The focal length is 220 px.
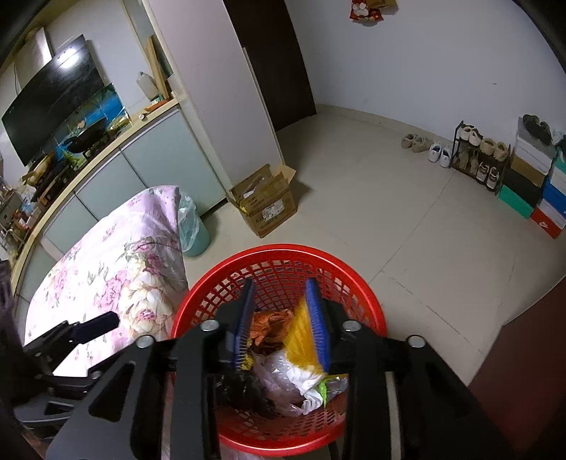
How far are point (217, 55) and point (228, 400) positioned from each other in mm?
1046

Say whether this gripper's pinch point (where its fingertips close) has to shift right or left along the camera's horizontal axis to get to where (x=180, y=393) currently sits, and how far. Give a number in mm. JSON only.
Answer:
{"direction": "left", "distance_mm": 29}

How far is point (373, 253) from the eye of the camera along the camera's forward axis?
90.9cm

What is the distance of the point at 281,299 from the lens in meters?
0.269

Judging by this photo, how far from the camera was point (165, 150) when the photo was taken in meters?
0.991

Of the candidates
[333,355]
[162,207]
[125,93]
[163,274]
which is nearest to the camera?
[333,355]

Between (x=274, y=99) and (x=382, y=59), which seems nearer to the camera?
(x=382, y=59)

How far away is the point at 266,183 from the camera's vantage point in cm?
102.5

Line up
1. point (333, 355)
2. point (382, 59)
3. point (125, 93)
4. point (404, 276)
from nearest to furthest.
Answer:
point (333, 355) < point (404, 276) < point (125, 93) < point (382, 59)

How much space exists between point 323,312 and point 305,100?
2.364 meters

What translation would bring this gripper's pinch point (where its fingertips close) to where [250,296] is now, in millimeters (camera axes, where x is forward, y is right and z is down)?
(-28, -16, -6)

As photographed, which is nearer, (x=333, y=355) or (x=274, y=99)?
(x=333, y=355)

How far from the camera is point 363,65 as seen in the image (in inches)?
51.09

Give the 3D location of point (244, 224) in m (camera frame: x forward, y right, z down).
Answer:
(1.253, -0.213, -0.048)

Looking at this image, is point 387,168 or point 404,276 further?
point 387,168

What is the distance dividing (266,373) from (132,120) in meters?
1.682

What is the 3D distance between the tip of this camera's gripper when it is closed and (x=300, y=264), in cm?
10.1

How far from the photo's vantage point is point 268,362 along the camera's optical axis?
219 mm

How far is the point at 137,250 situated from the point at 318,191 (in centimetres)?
111.2

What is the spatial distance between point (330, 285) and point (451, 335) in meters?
0.777

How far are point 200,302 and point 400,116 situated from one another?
6.237 feet

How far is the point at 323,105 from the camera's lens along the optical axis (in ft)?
6.614

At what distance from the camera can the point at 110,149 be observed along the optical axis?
0.791 meters

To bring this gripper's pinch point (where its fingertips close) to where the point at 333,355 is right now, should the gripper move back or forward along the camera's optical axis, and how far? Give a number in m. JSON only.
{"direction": "back", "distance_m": 0.064}

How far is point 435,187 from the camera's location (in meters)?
1.028

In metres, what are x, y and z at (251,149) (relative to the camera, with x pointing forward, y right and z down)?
(1.021, -0.147, -0.411)

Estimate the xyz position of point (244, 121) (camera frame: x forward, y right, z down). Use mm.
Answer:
(913, -168, -517)
